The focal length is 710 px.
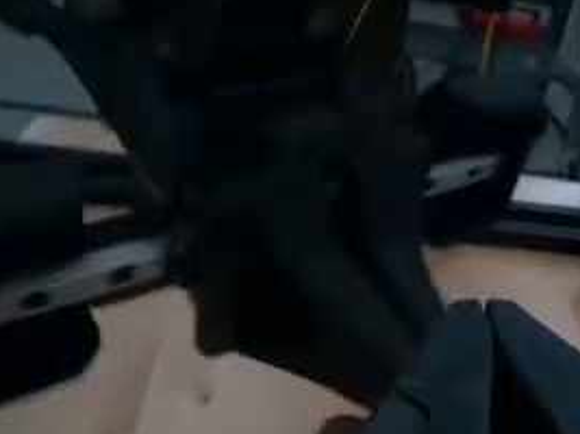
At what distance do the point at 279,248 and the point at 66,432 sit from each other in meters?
0.319

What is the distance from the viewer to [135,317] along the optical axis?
0.546 meters

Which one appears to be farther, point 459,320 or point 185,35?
point 185,35

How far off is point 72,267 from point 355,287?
68mm

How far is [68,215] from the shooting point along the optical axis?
171 millimetres

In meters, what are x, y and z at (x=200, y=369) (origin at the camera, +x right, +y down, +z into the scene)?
(-0.058, 0.105, 0.502)

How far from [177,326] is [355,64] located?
373 millimetres

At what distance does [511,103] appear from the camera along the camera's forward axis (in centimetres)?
22.6

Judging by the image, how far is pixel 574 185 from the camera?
2.780 feet

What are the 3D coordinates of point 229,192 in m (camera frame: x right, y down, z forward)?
(-0.015, -0.006, 0.188)

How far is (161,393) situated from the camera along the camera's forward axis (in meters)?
0.482

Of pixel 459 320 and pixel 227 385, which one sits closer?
pixel 459 320

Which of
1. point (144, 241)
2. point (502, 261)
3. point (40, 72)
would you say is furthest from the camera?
point (40, 72)

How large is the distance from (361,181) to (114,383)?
341 mm

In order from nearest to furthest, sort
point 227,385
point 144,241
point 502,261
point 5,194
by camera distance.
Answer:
1. point 5,194
2. point 144,241
3. point 227,385
4. point 502,261

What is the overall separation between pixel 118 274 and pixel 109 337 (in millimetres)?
356

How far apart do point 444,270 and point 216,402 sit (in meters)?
0.262

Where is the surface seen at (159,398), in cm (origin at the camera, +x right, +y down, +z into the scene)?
(-8.1, 11.7, 47.8)

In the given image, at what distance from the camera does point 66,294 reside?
0.590 feet

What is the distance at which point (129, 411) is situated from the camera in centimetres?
46.7

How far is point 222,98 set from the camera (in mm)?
197

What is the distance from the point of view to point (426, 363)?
80mm

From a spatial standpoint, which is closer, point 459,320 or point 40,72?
point 459,320
